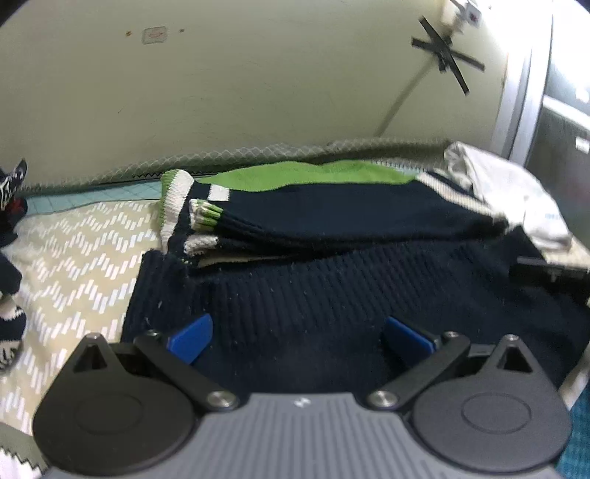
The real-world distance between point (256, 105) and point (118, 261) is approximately 0.277 meters.
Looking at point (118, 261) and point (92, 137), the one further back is point (92, 137).
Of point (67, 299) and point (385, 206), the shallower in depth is point (67, 299).
